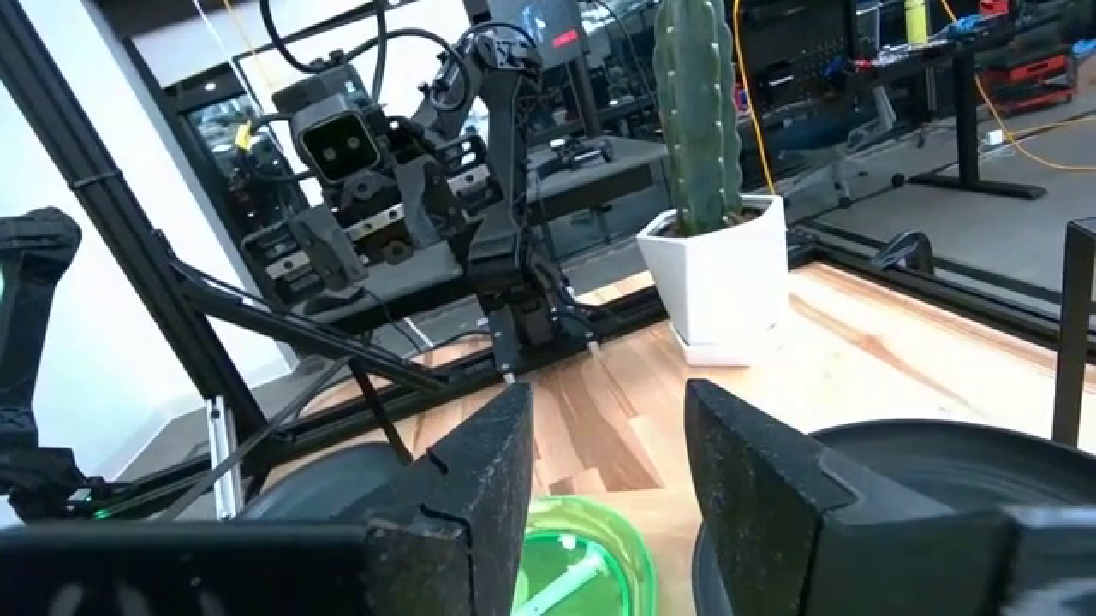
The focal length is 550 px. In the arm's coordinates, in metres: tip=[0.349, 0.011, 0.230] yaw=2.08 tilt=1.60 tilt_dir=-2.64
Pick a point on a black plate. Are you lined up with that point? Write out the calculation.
Black plate: pixel (980, 467)
Spot straight below the gripper: below the image
Error right in the image ≈ 0.160 m
Error up in the image ≈ 0.142 m
Image right, in the arm's axes = (cos(yaw), sin(yaw)) = (cos(2.08), sin(2.08)) = (-0.487, 0.873)
Image up, in the arm's axes = (-sin(yaw), cos(yaw)) = (-0.873, -0.487)
Move = error right × image right + error up × image up = 0.160 × (-0.487, 0.873) + 0.142 × (-0.873, -0.487) = (-0.202, 0.071) m
Target = tip + move = (0.349, 0.011) + (-0.202, 0.071) = (0.147, 0.082) m
Distance to move = √((-0.202)² + 0.071²) = 0.214 m
Lined up (within 0.02 m)? 0.214 ≥ 0.02, so no
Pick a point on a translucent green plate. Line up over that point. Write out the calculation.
Translucent green plate: pixel (588, 570)
Spot straight below the gripper: below the image
Error right in the image ≈ -0.056 m
Error up in the image ≈ 0.157 m
Image right, in the arm's axes = (cos(yaw), sin(yaw)) = (cos(2.08), sin(2.08)) = (-0.487, 0.873)
Image up, in the arm's axes = (-sin(yaw), cos(yaw)) = (-0.873, -0.487)
Move = error right × image right + error up × image up = -0.056 × (-0.487, 0.873) + 0.157 × (-0.873, -0.487) = (-0.110, -0.125) m
Target = tip + move = (0.349, 0.011) + (-0.110, -0.125) = (0.239, -0.114) m
Distance to move = √((-0.110)² + (-0.125)²) = 0.167 m
Lined up to begin with (within 0.02 m)? 0.167 ≥ 0.02, so no
